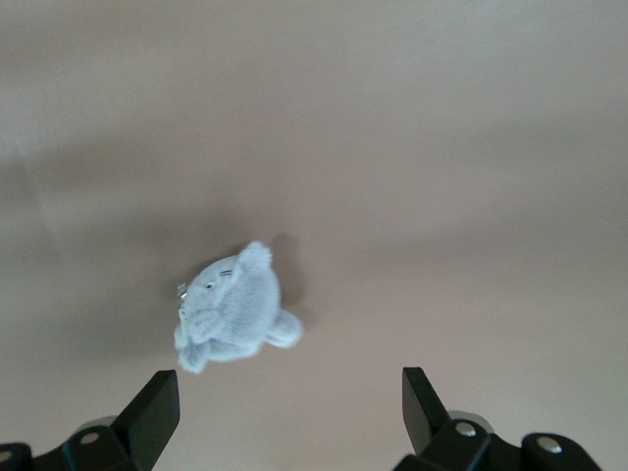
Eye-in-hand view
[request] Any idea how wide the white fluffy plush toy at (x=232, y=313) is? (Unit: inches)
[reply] Looks like 4.0 inches.
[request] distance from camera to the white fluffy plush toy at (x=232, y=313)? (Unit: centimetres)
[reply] That's 32.2 centimetres.
